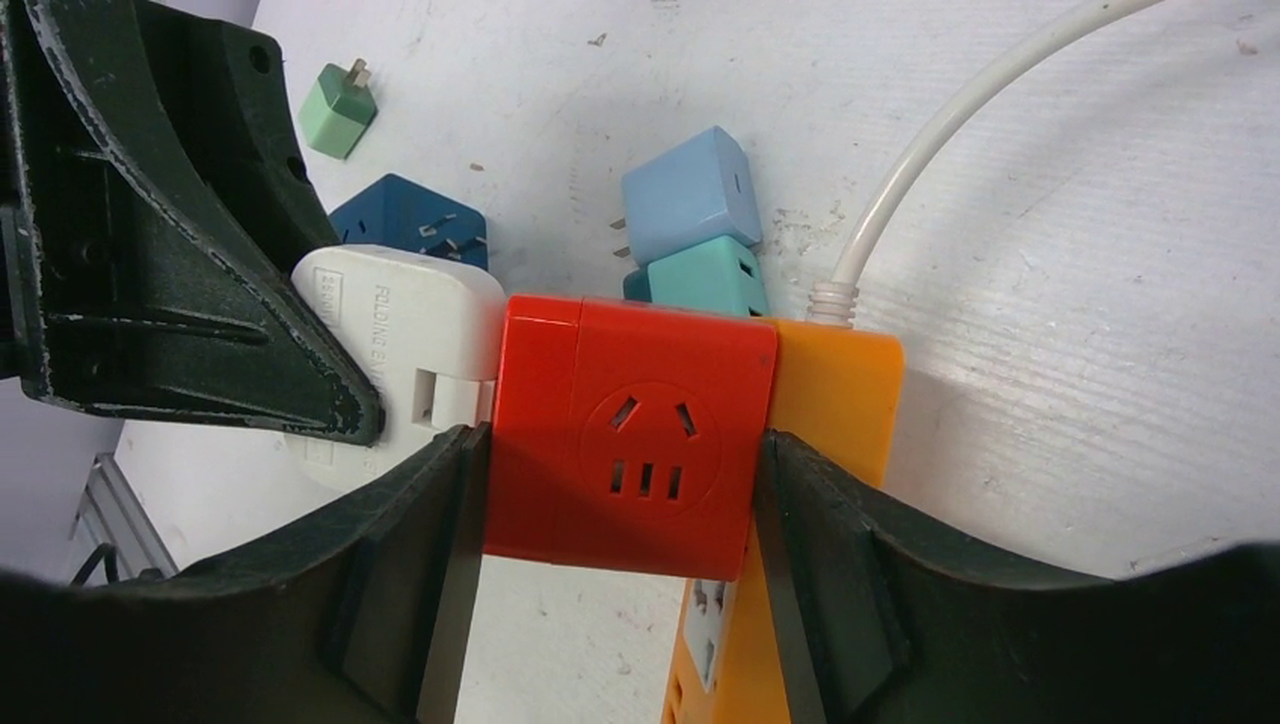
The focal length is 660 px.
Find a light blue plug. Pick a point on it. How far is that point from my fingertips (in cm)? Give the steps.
Where the fingertips would meet: pixel (621, 441), depth ≈ 14.9 cm
Light blue plug: pixel (686, 192), depth ≈ 23.2 cm
Forward = object depth - fingertip depth = 23.2 - 14.9 = 8.3 cm
Right of the fingertips ≈ 2.1 cm
Down from the fingertips ≈ -7.8 cm
Total distance = √(forward² + right² + down²) = √(8.3² + 2.1² + (-7.8)²) = 11.6 cm
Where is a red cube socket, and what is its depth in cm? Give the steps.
Pixel: (633, 380)
Opposite edges: (610, 567), (645, 305)
Size in pixels = √((645 - 610)² + (567 - 305)²) = 264 px
Actual size ≈ 5.7 cm
Distance from the camera = focal length × actual size / size in pixels = 660 × 5.7 / 264 = 14.2 cm
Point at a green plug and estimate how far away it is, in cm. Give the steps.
Pixel: (340, 109)
Opposite edges: (315, 148), (366, 64)
Size in pixels = √((366 - 315)² + (148 - 64)²) = 98 px
Actual size ≈ 6.3 cm
Distance from the camera = focal length × actual size / size in pixels = 660 × 6.3 / 98 = 42.4 cm
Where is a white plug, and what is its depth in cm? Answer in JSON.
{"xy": [406, 305], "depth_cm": 15.5}
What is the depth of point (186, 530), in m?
0.49
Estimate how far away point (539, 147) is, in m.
0.32
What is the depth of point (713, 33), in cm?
27.2
